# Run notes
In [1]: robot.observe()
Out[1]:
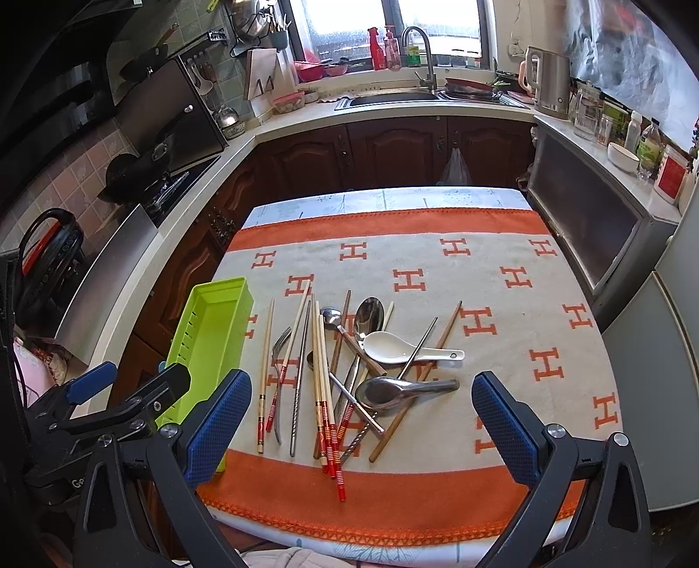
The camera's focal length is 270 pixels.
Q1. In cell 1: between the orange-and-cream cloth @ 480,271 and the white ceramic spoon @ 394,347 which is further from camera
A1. orange-and-cream cloth

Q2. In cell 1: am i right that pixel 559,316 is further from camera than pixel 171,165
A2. No

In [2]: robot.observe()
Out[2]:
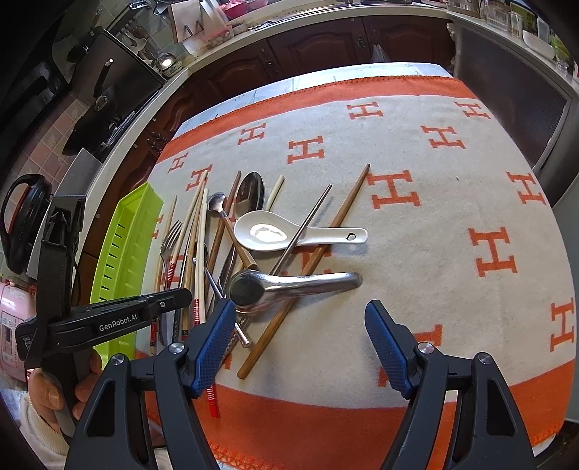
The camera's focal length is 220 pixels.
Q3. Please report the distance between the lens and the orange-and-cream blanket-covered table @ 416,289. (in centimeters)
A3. 15.5

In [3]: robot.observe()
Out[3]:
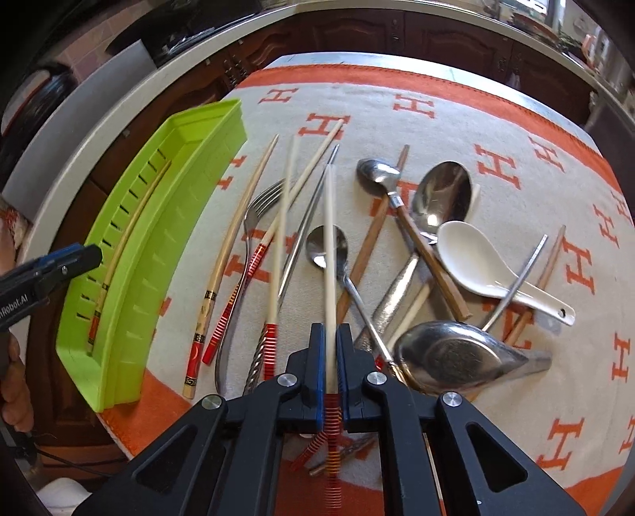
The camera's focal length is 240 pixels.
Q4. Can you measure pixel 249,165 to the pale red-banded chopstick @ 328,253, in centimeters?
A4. 13.0

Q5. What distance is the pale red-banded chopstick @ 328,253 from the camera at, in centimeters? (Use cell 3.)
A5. 14.9

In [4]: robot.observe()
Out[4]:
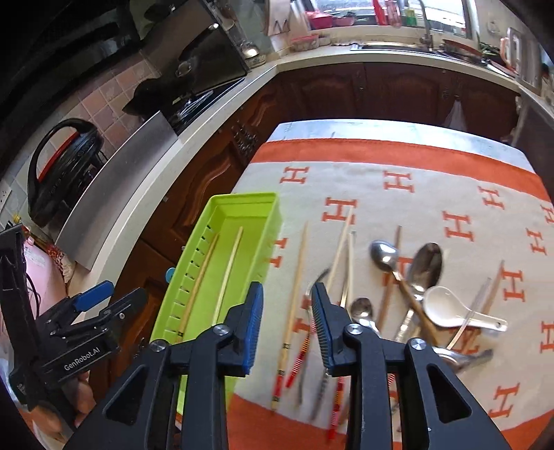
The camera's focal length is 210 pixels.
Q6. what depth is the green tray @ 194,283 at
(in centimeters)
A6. 28.2

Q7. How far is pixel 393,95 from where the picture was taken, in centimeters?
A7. 63.6

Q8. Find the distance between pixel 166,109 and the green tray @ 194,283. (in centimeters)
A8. 62.0

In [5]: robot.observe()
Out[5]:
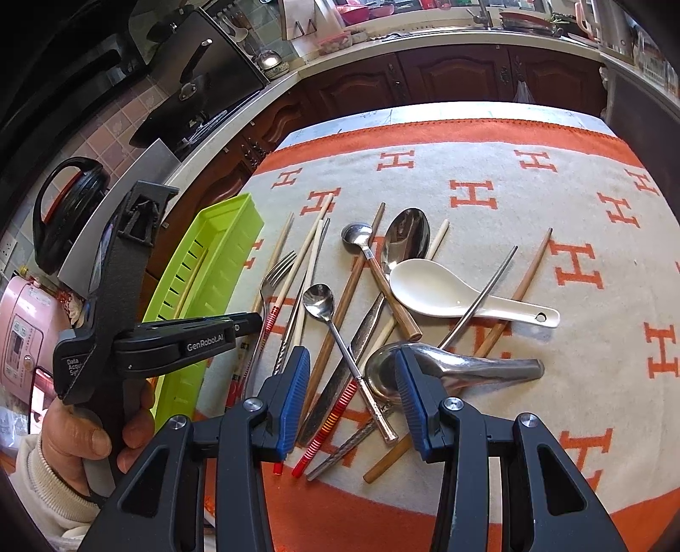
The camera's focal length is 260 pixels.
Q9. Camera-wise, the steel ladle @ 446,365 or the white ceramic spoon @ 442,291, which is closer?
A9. steel ladle

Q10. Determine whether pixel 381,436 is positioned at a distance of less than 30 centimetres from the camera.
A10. Yes

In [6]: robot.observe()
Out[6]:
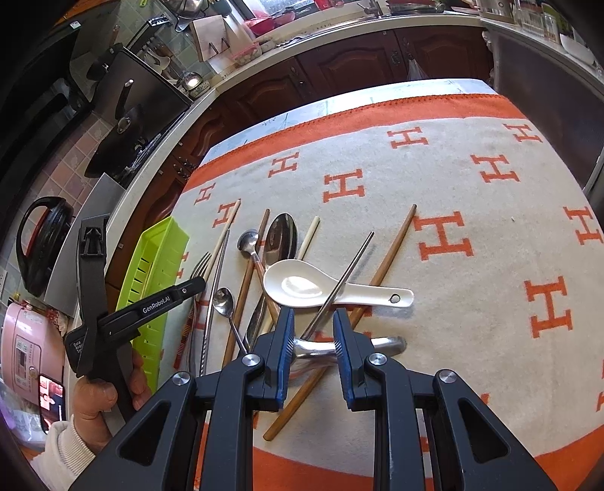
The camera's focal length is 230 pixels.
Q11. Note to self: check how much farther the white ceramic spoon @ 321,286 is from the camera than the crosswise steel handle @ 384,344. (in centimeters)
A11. 4.0

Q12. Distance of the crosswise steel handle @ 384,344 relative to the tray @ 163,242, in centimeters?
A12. 31.0

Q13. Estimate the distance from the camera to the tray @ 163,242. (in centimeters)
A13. 28.4

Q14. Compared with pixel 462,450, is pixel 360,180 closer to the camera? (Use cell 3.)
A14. No

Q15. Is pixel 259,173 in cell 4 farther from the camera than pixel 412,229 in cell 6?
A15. Yes

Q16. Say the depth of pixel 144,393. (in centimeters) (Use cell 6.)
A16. 14.4

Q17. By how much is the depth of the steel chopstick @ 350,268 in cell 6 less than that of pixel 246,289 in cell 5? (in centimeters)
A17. 8.9

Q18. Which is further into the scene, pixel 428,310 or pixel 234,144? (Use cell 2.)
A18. pixel 234,144

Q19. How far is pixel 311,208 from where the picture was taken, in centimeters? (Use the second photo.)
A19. 21.9

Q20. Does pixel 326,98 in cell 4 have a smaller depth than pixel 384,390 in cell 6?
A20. No

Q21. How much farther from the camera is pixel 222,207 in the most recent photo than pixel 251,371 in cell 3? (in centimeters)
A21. 20.0

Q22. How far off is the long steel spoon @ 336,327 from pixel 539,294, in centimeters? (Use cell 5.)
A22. 16.0

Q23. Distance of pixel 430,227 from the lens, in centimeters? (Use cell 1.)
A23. 47.3

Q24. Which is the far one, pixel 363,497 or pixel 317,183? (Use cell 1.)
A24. pixel 317,183

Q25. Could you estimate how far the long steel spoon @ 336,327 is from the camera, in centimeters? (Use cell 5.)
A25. 20.0

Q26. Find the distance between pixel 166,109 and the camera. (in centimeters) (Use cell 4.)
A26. 53.3

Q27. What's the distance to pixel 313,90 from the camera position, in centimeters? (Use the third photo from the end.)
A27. 73.7

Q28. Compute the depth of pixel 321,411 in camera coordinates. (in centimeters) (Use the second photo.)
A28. 13.8

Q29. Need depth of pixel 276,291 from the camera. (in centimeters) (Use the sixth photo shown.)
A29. 19.4

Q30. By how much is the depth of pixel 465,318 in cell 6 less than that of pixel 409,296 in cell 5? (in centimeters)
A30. 4.2

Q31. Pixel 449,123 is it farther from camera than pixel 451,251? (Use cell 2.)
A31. Yes

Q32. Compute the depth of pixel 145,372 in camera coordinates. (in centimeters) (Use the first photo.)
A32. 39.3

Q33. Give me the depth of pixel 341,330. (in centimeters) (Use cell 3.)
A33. 11.3

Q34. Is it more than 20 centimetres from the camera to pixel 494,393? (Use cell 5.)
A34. No

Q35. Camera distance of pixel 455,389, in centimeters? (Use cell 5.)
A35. 14.7

